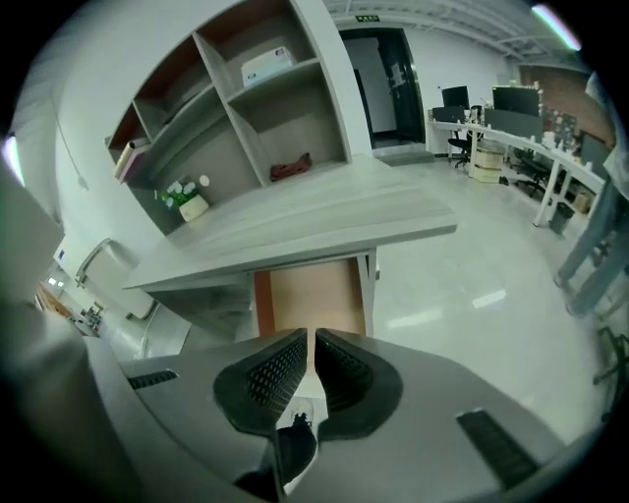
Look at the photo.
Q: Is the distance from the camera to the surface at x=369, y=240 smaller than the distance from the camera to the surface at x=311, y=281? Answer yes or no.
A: yes
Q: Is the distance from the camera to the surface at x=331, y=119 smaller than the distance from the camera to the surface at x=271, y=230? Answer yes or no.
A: no
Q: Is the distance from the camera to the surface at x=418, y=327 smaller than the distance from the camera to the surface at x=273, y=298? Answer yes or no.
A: no
